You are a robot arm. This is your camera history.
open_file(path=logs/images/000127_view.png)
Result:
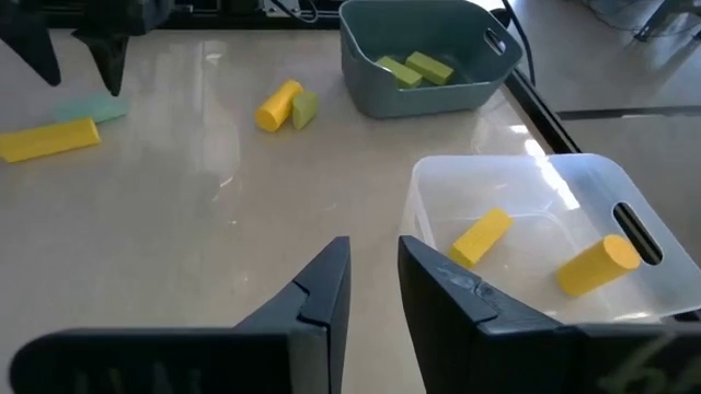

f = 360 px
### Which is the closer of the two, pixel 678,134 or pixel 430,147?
pixel 430,147

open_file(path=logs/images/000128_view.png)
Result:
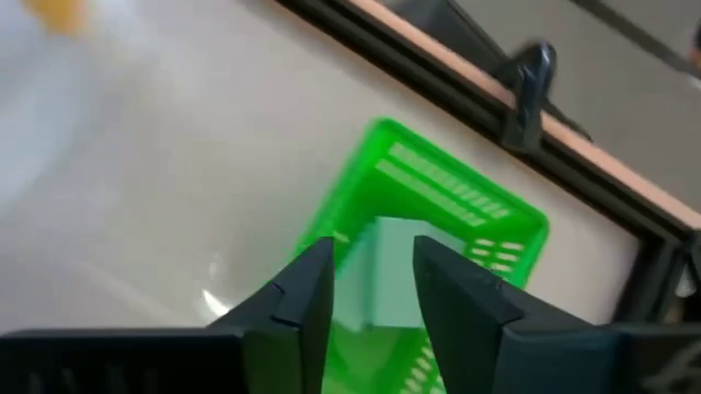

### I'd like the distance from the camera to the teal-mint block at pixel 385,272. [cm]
approx. 21.5 cm

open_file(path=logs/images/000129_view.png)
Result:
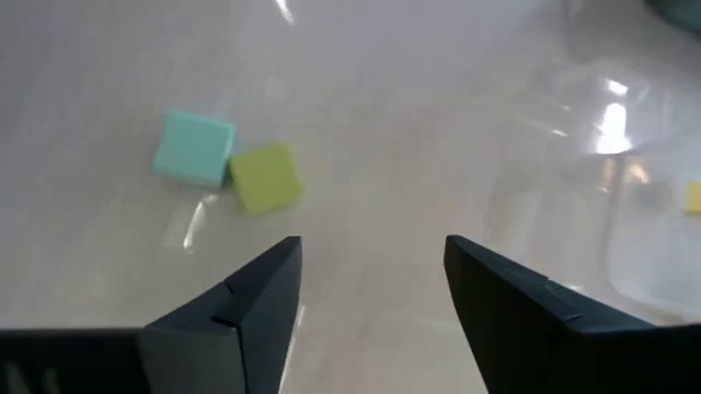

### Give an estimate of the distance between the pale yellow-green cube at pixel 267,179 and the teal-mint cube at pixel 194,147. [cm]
approx. 3.8 cm

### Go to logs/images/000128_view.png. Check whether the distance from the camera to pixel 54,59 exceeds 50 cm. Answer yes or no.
no

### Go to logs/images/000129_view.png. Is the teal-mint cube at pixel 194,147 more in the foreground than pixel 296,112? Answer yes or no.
yes

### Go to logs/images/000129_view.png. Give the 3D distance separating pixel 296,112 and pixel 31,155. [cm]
approx. 13.2 cm

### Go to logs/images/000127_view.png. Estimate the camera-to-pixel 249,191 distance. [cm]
approx. 34.3 cm

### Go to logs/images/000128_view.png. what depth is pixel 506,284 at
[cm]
approx. 7.3 cm

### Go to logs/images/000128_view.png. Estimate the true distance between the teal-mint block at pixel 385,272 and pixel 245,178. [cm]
approx. 11.1 cm

